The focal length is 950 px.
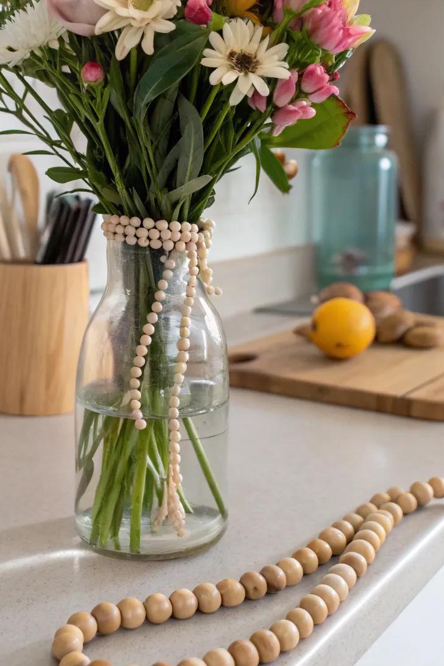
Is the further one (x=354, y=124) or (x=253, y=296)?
(x=354, y=124)

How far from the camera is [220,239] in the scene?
1.61 m

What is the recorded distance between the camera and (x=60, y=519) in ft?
2.71

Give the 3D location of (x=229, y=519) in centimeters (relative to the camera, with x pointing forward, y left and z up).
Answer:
(83, -1, -16)

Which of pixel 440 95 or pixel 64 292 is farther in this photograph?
pixel 440 95

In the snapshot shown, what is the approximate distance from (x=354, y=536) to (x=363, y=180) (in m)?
1.14

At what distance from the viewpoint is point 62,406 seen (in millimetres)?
1107

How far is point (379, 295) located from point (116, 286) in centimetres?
84

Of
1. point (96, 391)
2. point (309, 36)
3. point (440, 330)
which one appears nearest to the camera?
point (309, 36)

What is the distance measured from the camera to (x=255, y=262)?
170 centimetres

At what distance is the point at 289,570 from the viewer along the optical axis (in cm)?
71

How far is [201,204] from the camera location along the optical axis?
0.71 m

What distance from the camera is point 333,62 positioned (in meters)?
0.67

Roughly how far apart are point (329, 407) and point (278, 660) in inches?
22.5

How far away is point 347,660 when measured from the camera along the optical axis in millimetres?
676

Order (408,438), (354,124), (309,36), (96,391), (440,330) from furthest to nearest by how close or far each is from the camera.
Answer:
(354,124) → (440,330) → (408,438) → (96,391) → (309,36)

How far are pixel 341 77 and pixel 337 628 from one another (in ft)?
5.41

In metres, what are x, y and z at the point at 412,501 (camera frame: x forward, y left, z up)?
(0.83, -0.16, -0.14)

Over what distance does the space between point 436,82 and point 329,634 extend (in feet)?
5.54

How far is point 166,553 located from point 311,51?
0.39m

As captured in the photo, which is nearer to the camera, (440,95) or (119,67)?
(119,67)

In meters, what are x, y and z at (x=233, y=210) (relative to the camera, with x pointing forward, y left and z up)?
(1.65, -0.02, 0.21)

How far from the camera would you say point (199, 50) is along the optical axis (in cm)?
61
